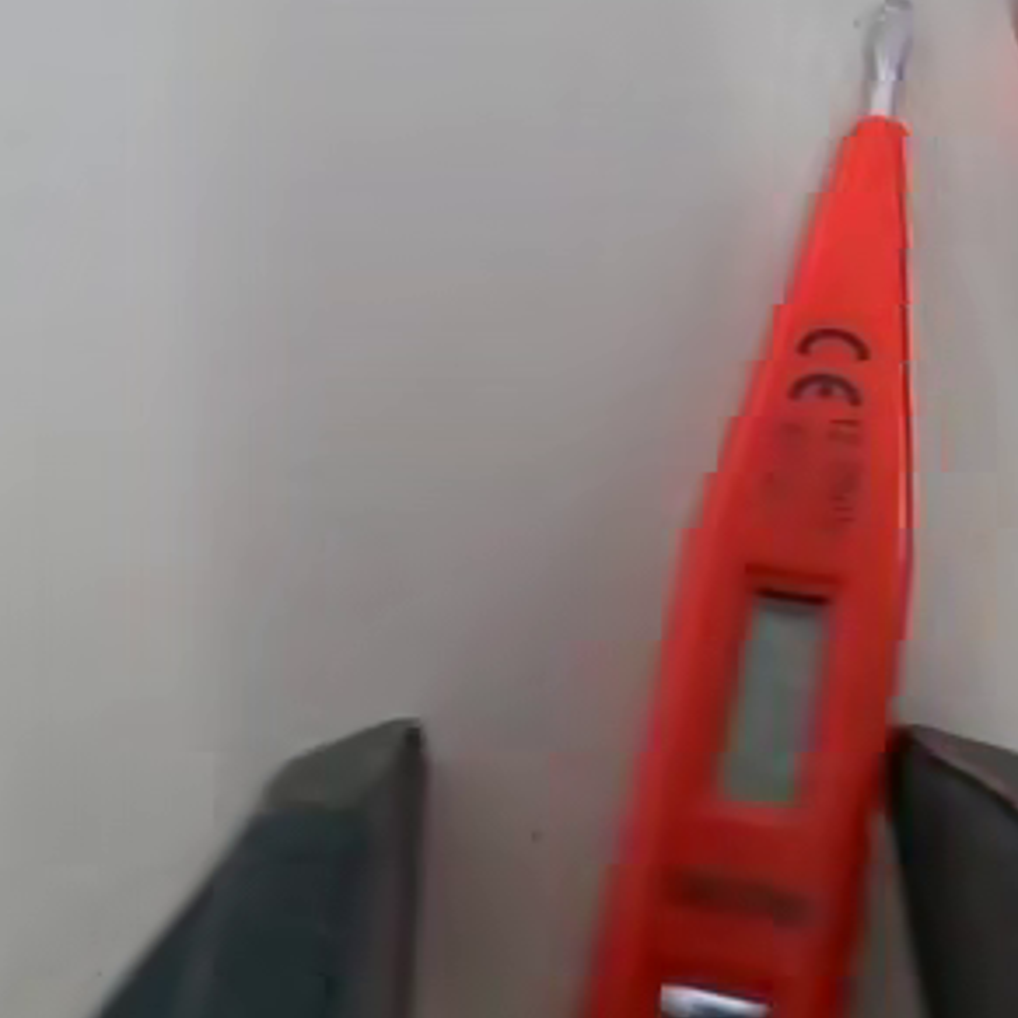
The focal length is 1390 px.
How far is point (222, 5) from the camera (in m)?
0.123
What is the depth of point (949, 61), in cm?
12.7
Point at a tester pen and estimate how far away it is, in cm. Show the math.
Position in the image: (771, 718)
Opposite edges: (660, 671), (887, 714)
Apparent size = √((887 - 660)² + (714 - 671)²) = 231 px
Actual size ≈ 1.6 cm
Depth = focal length · actual size / apparent size = 1390 · 1.6 / 231 = 9.6 cm
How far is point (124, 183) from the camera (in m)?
0.116
